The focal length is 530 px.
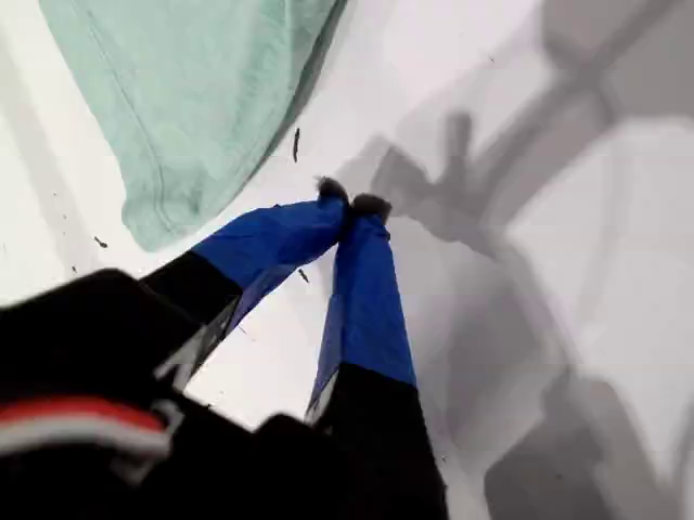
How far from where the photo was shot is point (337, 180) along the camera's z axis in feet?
0.606

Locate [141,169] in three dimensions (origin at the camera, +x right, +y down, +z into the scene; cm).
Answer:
(-9.4, -4.2, 25.0)

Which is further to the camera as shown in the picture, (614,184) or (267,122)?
(267,122)

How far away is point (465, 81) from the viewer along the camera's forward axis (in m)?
0.151

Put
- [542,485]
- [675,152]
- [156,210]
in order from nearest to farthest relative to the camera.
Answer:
[675,152]
[542,485]
[156,210]

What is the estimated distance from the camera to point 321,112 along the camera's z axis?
0.181 metres

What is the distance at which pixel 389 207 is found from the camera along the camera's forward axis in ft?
0.574

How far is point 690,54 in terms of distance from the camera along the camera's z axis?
12.1cm

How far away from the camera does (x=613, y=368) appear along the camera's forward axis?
148mm

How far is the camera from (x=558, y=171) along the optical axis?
14.3 centimetres

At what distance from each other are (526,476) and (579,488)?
1.6cm

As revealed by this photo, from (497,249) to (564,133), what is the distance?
37 mm

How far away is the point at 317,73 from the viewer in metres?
0.179

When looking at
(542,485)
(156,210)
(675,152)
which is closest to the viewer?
(675,152)

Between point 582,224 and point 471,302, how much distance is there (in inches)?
1.62

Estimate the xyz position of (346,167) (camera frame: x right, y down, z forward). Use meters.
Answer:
(0.001, -0.032, 0.181)

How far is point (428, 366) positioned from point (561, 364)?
44mm

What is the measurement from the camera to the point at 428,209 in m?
0.167

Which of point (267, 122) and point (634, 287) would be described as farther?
point (267, 122)

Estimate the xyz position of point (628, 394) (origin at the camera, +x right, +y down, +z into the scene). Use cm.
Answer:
(7.8, 3.7, 14.8)

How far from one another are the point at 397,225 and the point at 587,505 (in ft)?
0.339

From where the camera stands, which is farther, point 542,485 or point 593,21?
point 542,485

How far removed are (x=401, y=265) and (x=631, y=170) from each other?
0.073 metres
